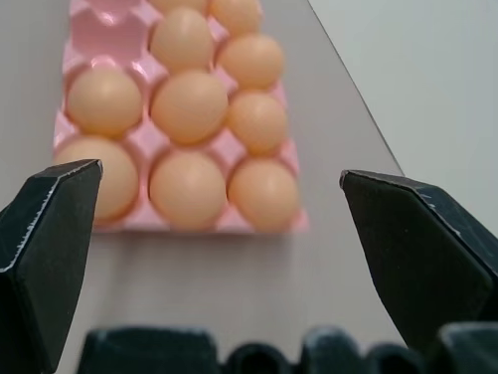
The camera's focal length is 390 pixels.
Q: I'd like to know the width of the egg at (187, 187). Give it in mm. No need to be exact. Digits only.
A: 38
Q: The egg at (187, 187) is how far from the camera, in mm? No need to be exact. Digits only.
A: 190
